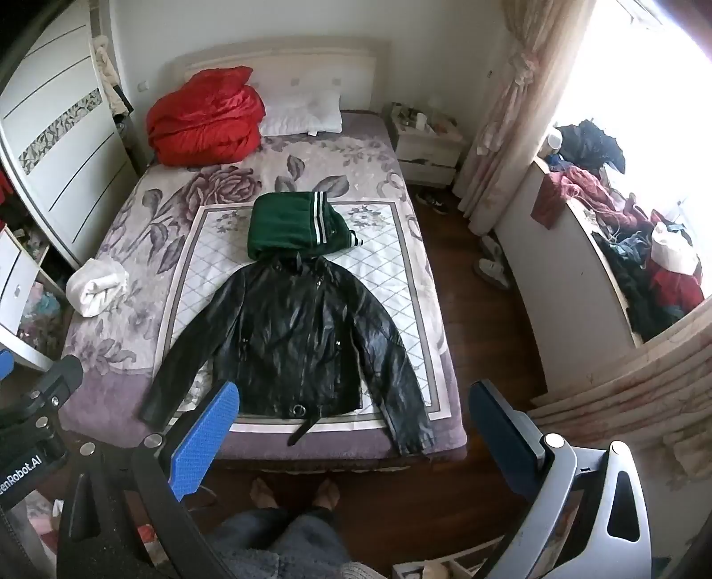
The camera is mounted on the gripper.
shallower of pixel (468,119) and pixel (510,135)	pixel (510,135)
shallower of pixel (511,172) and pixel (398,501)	pixel (398,501)
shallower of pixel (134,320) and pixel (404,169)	pixel (134,320)
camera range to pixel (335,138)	1.35 meters
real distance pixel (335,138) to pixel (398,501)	1.80 meters
